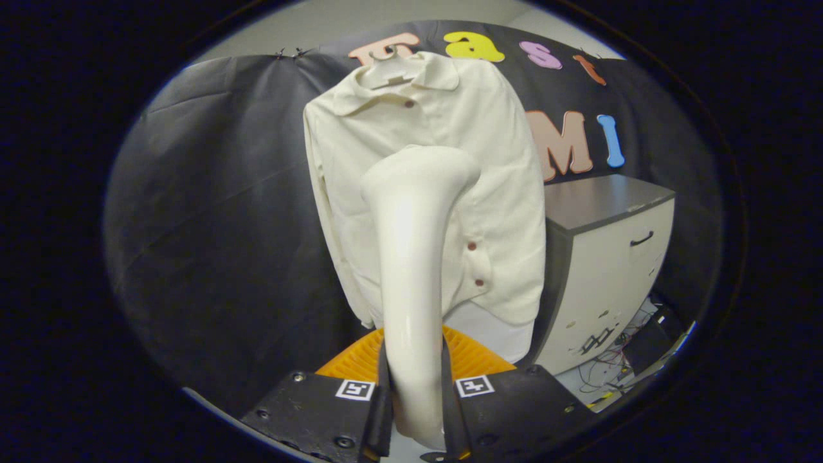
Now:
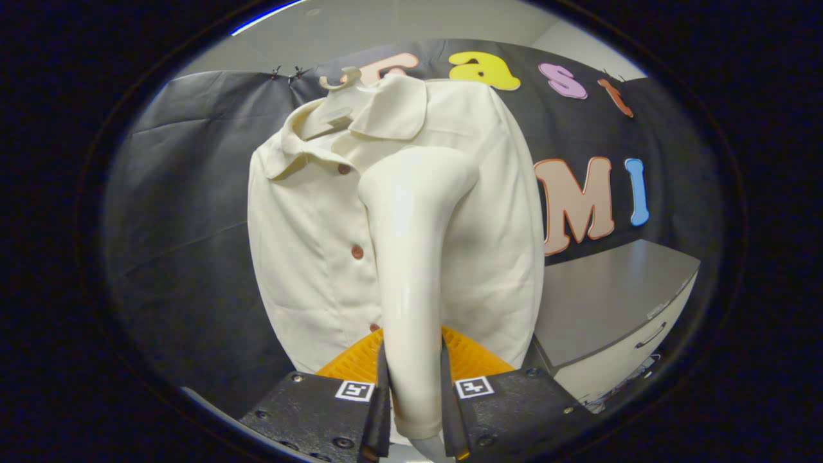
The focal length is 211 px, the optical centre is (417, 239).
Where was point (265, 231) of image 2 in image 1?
[339, 153]
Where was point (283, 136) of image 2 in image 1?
[353, 87]
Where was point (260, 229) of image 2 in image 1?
[333, 153]
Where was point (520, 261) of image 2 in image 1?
[526, 156]
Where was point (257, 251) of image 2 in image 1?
[328, 172]
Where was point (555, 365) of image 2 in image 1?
[568, 230]
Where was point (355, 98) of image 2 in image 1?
[403, 65]
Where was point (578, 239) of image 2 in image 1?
[563, 171]
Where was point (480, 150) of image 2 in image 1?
[493, 98]
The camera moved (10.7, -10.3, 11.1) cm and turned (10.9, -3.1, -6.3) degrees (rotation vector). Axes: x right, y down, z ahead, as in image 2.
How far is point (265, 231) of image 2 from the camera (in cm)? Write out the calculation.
Match in image 1: (339, 153)
Lens distortion: too large to triangulate
Depth ≈ 23.0 cm
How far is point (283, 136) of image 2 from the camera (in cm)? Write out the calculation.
Match in image 1: (353, 87)
Lens distortion: too large to triangulate
Depth ≈ 19.6 cm
